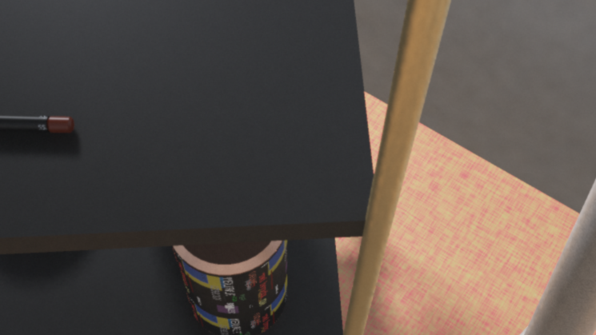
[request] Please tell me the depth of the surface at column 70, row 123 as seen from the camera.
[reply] 0.350 m
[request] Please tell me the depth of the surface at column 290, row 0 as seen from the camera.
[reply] 0.393 m
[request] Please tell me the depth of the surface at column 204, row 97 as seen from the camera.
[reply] 0.365 m
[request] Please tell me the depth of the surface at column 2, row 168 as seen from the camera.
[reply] 0.346 m
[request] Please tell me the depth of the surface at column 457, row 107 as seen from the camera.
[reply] 1.286 m
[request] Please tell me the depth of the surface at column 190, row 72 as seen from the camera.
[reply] 0.372 m
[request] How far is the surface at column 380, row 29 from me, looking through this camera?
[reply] 1.254 m
